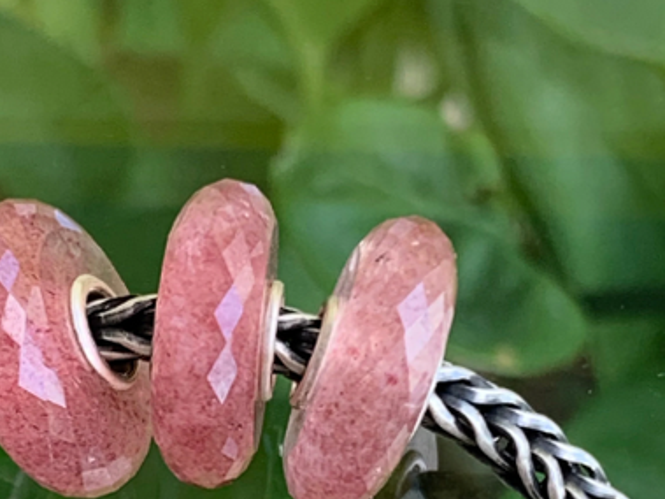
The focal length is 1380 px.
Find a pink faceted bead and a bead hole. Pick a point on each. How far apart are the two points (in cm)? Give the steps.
Pink faceted bead: pixel (216, 332), depth ≈ 6.0 cm
Bead hole: pixel (85, 334), depth ≈ 6.3 cm
Offset across the image ≈ 0.6 cm
Depth offset = 6.3 − 6.0 = 0.3 cm
Distance = √(offset across the image² + depth offset²) = √(0.6² + 0.3²) = 0.7 cm
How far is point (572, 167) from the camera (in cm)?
8.7
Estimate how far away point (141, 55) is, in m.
0.09
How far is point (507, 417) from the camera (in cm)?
6.7
